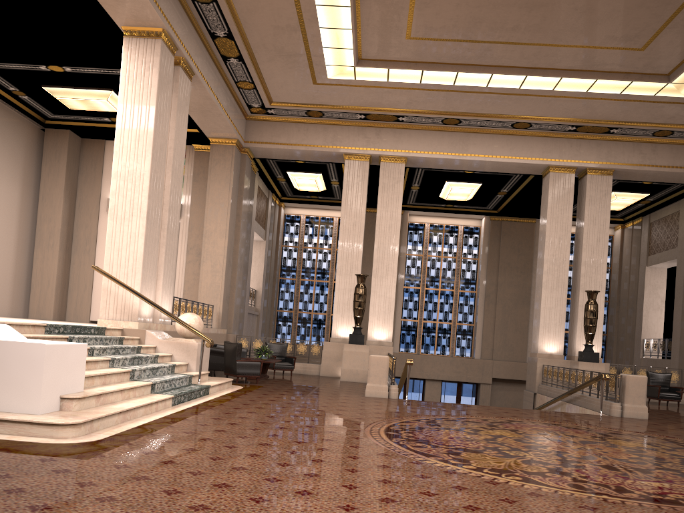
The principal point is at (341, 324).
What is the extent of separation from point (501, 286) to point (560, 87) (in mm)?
10309

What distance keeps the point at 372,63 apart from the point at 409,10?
87.9 inches

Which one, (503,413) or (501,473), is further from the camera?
(503,413)

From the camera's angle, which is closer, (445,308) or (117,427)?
(117,427)

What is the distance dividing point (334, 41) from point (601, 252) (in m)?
9.28

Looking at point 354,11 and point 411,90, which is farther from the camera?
point 411,90

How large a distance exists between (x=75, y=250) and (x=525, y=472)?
15521 millimetres

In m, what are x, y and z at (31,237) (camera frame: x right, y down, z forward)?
(-8.78, -2.45, 16.65)

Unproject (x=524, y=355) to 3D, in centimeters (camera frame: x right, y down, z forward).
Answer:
(714, 124, 2301)

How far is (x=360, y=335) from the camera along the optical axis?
15193 mm

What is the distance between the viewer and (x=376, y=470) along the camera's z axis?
16.0ft

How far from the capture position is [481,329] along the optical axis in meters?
23.2

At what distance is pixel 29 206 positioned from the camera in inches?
647

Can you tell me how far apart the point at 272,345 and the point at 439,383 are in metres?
9.47

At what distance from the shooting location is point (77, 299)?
17.1 m

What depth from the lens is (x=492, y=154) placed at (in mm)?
16447

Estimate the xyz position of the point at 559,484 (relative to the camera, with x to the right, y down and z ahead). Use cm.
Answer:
(182, 134, 491)

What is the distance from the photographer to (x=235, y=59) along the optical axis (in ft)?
43.9

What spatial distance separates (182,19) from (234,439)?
8996mm

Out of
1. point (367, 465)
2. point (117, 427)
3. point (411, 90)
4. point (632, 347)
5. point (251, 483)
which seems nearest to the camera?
point (251, 483)

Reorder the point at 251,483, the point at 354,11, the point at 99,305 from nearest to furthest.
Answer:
the point at 251,483, the point at 354,11, the point at 99,305

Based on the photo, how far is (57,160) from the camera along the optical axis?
16.5m

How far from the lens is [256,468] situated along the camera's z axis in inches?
182
